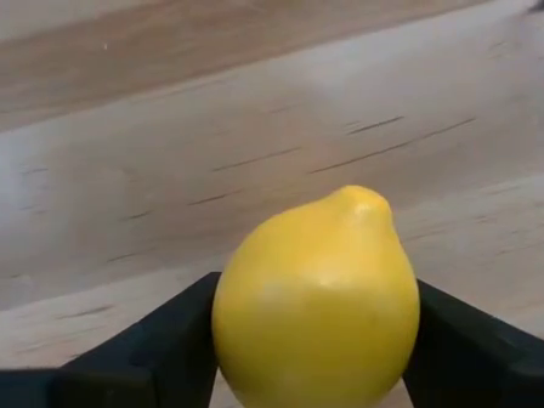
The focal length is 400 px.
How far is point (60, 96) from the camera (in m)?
0.078
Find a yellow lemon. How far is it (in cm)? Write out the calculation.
Position in the image: (315, 321)
Opposite edges: (216, 350), (414, 279)
Span in pixels = √((414 − 216)² + (350 − 279)²) = 210 px
True span ≈ 4.4 cm
Distance = focal length × true span / span in pixels = 400 × 4.4 / 210 = 8.4 cm
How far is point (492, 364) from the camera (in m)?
0.061
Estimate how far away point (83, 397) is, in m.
0.041
